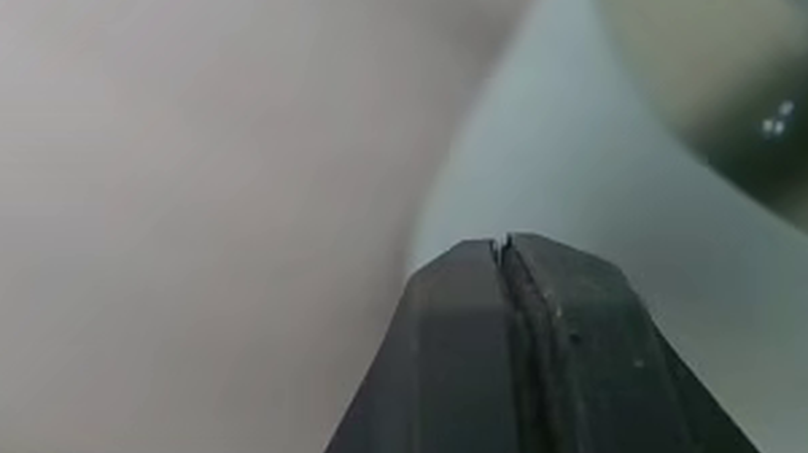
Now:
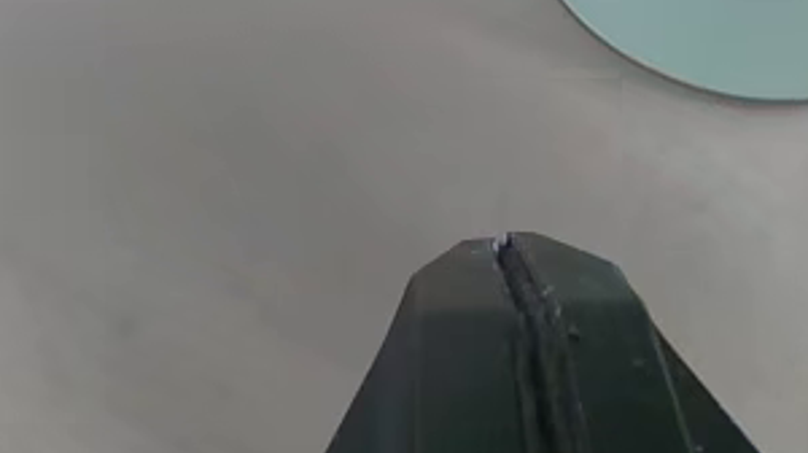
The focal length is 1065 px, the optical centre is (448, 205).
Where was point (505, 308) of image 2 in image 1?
on the gripper
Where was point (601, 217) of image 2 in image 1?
hidden
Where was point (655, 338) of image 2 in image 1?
on the gripper
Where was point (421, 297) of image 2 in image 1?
on the gripper
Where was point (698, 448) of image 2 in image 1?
on the gripper
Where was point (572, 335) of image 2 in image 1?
on the gripper
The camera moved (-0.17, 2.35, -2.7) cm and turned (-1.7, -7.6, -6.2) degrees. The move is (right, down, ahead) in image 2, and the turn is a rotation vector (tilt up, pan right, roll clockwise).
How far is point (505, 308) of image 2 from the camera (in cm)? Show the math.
In image 1: it moves with the camera, so can't triangulate
Depth by eye ≈ 7.5 cm
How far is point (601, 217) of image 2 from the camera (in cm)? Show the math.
In image 1: hidden, so can't triangulate
Depth by eye ≈ 17.2 cm
